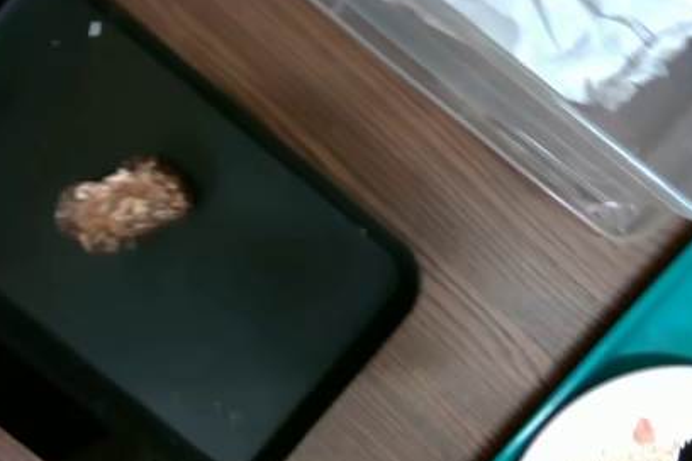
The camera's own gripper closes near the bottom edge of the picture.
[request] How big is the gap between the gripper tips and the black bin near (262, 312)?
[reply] Approx. 21.9 cm
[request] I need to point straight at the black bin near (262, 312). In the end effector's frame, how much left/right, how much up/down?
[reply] Left: 8.3 cm / down: 8.2 cm
